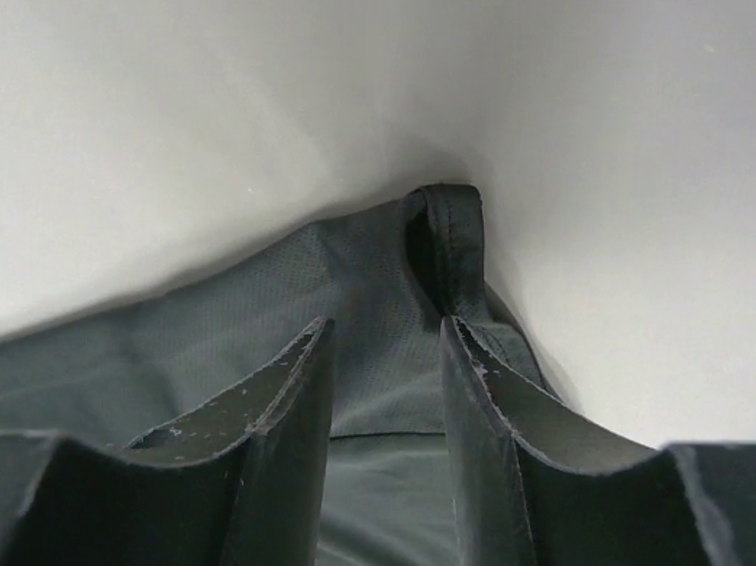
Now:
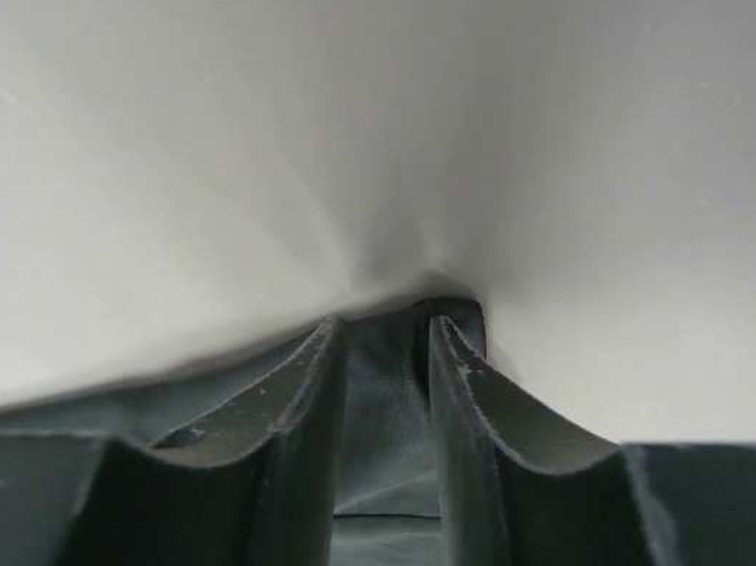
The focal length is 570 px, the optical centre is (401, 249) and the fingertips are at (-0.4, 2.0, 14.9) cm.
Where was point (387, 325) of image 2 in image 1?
[381, 218]
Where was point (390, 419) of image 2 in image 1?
[382, 313]
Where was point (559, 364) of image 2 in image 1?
[566, 269]
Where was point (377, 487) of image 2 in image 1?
[370, 395]
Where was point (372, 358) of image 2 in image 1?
[366, 254]
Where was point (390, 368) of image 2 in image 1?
[384, 265]
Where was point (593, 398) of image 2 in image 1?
[598, 311]
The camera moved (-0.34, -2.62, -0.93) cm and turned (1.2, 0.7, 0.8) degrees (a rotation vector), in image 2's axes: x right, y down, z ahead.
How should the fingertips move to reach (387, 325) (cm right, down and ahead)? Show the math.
In image 1: (381, 218)
Lens distortion: small
With the camera's turn undone = (381, 218) rotated by (-1.2, -0.7, -0.8) degrees = (374, 230)
Shift in y = 230 - 325 = -95 px
Pixels from centre = 230 - 249 = -19 px
Depth = (focal length * move down - pixels from centre * move ahead) / shift = (570 * (-2.62) - (-19) * (-0.93)) / (-95) = (-1493.4 - 17.67) / (-95) = -1511.07 / (-95) = 15.9 cm
Right of the camera = (x - centre x) * depth / focal length = (387 - 401) * 15.9 / 570 = -0.4 cm
Down from the camera = (y - centre y) * depth / focal length = (325 - 249) * 15.9 / 570 = 2.1 cm
From the fingertips = (right, down, depth) - fingertips = (-0.4, 2.1, 15.9) - (-0.4, 2.0, 14.9) = (0.0, 0.1, 1.0) cm
Is that point where the fingertips would close? maybe
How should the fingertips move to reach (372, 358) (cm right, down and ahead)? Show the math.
In image 1: (366, 254)
Lens distortion: small
With the camera's turn undone = (366, 254) rotated by (-1.2, -0.7, -0.8) degrees = (359, 266)
Shift in y = 266 - 358 = -92 px
Pixels from centre = 266 - 249 = 17 px
Depth = (focal length * move down - pixels from centre * move ahead) / shift = (570 * (-2.62) - 17 * (-0.93)) / (-92) = (-1493.4 - (-15.81)) / (-92) = -1477.59 / (-92) = 16.1 cm
Right of the camera = (x - centre x) * depth / focal length = (372 - 401) * 16.1 / 570 = -0.8 cm
Down from the camera = (y - centre y) * depth / focal length = (358 - 249) * 16.1 / 570 = 3.1 cm
From the fingertips = (right, down, depth) - fingertips = (-0.8, 3.1, 16.1) - (-0.4, 2.0, 14.9) = (-0.4, 1.1, 1.2) cm
Is that point where the fingertips would close? maybe
